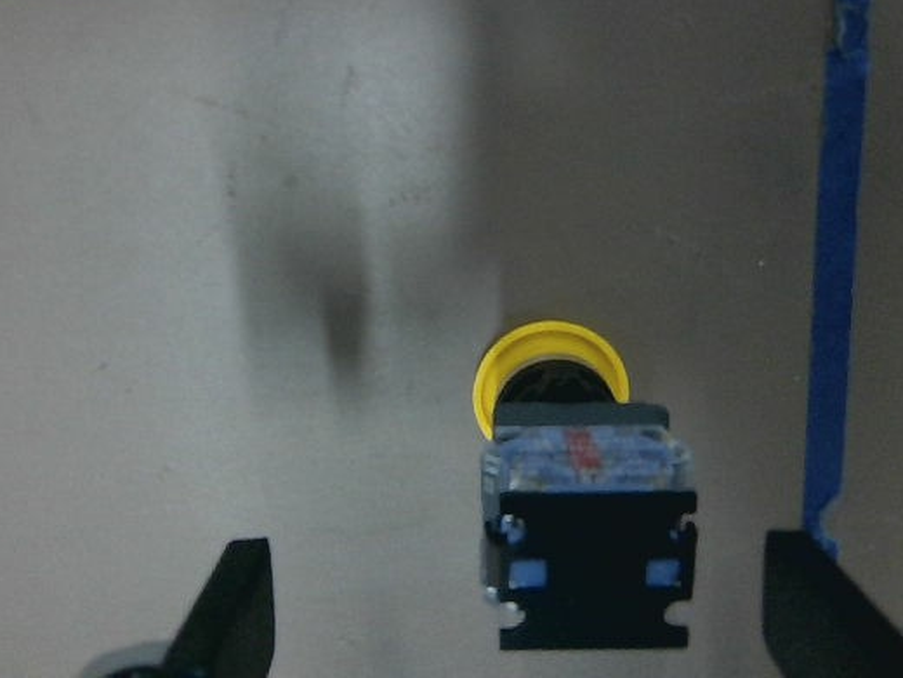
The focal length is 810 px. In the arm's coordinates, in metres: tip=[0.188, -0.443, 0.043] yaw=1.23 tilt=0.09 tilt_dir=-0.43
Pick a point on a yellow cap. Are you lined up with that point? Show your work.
Yellow cap: pixel (532, 343)
Where the gripper would land: (511, 553)
Gap right in the image ≈ 0.008 m
Gap up in the image ≈ 0.028 m
Image right, in the arm's axes = (cos(yaw), sin(yaw)) = (cos(1.23), sin(1.23)) = (0.334, 0.942)
Image up, in the arm's axes = (-sin(yaw), cos(yaw)) = (-0.942, 0.334)
Move = gap right * image right + gap up * image up = 0.008 * (0.334, 0.942) + 0.028 * (-0.942, 0.334) = (-0.024, 0.017) m
New position = tip + move = (0.188, -0.443) + (-0.024, 0.017) = (0.164, -0.426) m
Distance to move = sqrt((-0.024)^2 + 0.017^2) = 0.029 m
Lined up (within 0.02 m)? 0.029 >= 0.02, so no
